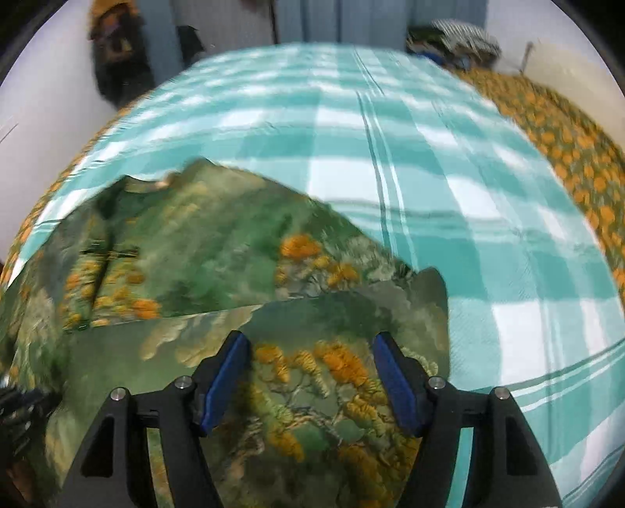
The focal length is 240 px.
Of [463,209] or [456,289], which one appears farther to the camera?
[463,209]

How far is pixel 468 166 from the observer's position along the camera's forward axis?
0.276 m

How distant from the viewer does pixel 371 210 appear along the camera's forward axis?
224 millimetres

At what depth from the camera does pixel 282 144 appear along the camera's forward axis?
0.292 meters

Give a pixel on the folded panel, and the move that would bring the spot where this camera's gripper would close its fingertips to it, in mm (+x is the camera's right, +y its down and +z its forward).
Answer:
[332, 312], offset (12, -13, 0)

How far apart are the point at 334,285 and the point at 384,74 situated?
77.3 centimetres

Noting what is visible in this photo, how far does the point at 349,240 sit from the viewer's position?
0.165 metres

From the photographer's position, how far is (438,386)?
67mm

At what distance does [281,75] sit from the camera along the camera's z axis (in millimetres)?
507

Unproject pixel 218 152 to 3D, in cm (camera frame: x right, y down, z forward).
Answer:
(-12.7, -16.6, 29.2)

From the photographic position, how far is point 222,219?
6.78 inches

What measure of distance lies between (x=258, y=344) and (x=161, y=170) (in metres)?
0.313

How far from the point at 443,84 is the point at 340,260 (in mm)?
852

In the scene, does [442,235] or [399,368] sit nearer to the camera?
[399,368]

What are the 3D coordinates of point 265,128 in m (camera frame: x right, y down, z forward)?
(-0.066, -0.218, 0.319)

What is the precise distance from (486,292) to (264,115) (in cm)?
41.0

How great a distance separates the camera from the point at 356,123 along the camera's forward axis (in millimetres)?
326

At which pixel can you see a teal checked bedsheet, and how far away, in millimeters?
(429,156), 283 millimeters

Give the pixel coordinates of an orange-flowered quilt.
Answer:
(577, 156)

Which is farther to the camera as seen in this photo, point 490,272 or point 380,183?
point 380,183
